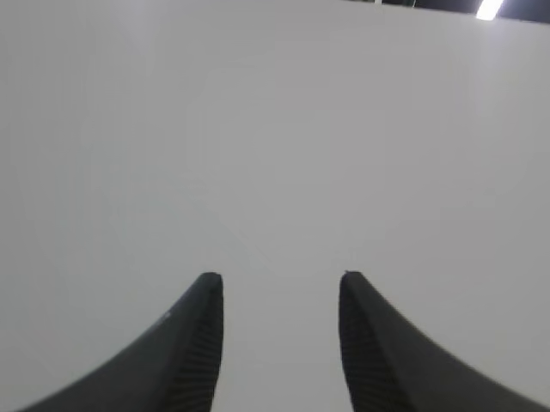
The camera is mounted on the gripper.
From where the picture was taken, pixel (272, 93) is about 49.0 cm away.
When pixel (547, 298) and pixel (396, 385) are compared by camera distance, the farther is pixel (547, 298).
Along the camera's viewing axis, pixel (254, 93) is 48.6 cm out.
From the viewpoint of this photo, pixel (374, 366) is 8.5 cm away.
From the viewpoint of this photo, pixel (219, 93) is 47.7 cm away.
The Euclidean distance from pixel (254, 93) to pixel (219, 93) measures 4.0 cm.
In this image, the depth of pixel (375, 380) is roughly 8.5 cm.
